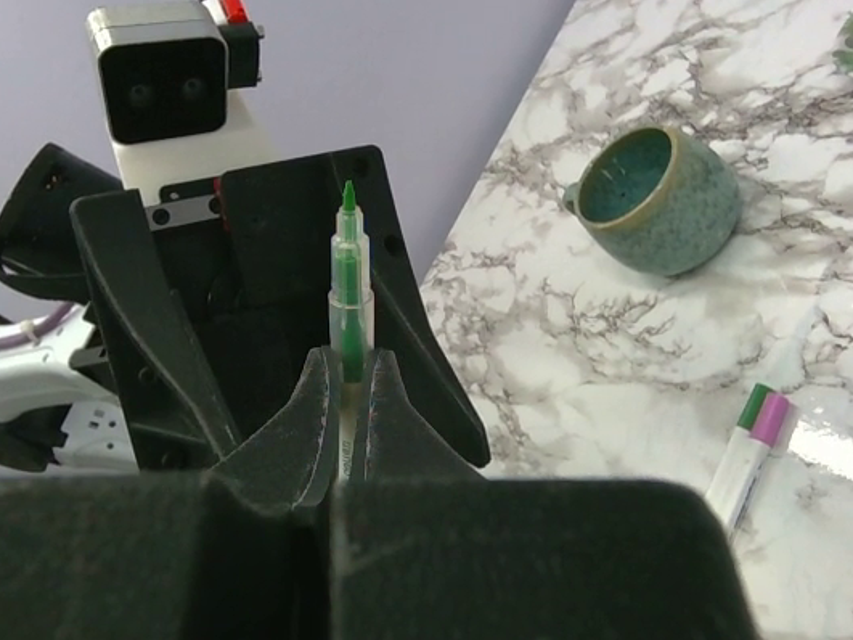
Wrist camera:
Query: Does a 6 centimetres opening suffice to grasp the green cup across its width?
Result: no
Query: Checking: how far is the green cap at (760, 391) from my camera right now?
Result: 38.5 centimetres
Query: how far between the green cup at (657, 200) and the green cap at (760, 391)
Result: 14.0 centimetres
